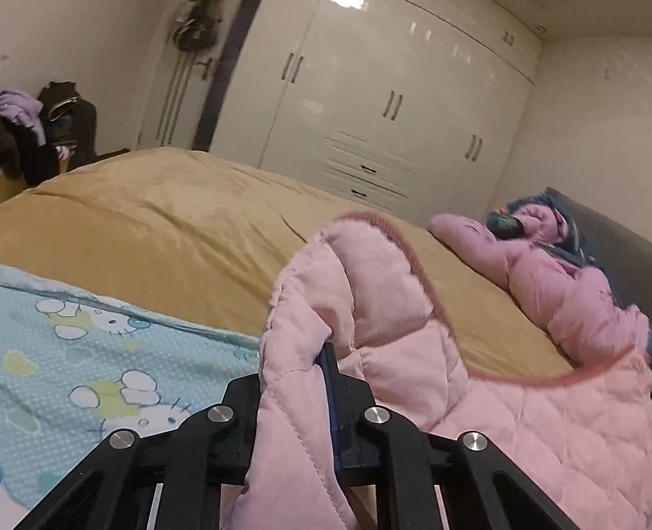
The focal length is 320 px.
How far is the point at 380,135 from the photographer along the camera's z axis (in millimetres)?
2295

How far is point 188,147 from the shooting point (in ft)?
7.73

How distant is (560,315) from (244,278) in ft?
3.20

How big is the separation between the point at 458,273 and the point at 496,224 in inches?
18.10

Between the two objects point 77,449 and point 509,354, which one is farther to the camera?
point 509,354

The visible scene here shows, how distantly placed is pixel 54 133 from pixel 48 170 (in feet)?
1.12

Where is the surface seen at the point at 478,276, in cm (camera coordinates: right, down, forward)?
(63.4, 4.3, 121.9)

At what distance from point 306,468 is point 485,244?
1425 mm

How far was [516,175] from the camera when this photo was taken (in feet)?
7.75

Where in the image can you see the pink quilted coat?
(400, 339)

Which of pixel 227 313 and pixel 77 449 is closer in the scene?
pixel 77 449

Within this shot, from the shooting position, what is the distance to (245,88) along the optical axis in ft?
6.63

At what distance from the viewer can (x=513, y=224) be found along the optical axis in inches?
50.50

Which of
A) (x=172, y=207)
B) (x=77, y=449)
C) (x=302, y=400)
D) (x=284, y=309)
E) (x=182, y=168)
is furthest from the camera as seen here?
(x=182, y=168)

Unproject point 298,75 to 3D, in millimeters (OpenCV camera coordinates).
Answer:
(-170, -1379, 2025)

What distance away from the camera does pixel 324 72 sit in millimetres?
2040

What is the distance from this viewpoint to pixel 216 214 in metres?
0.70

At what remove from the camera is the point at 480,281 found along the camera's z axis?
1148 mm
